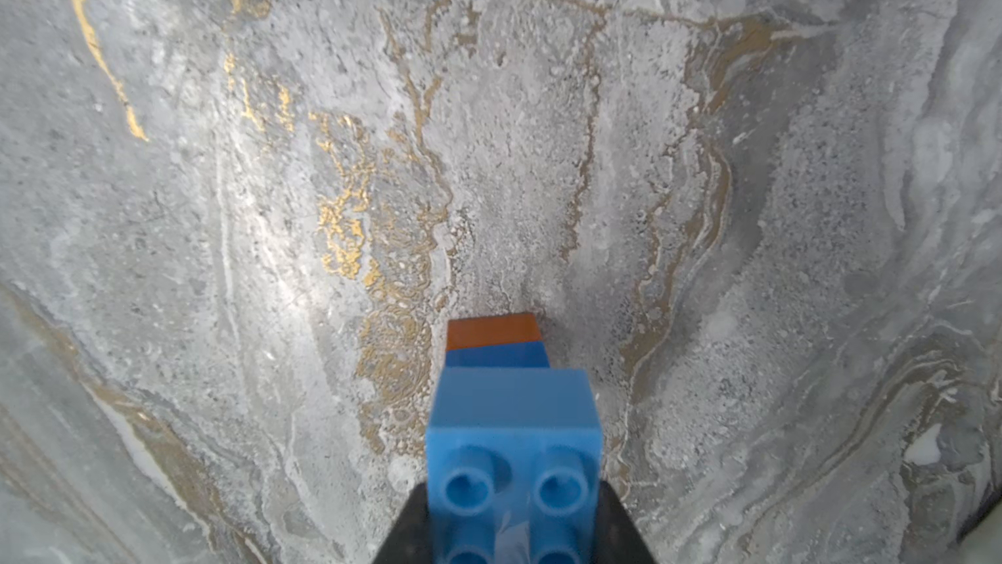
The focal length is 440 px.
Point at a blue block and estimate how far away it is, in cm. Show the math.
Position in the image: (516, 425)
Opposite edges: (430, 512), (594, 512)
Size in pixels = 594 - 430 = 164 px
True size ≈ 3.0 cm
Depth = focal length × true size / size in pixels = 440 × 3.0 / 164 = 8.0 cm
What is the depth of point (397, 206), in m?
0.14
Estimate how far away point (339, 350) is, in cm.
15.8
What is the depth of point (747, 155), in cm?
15.4
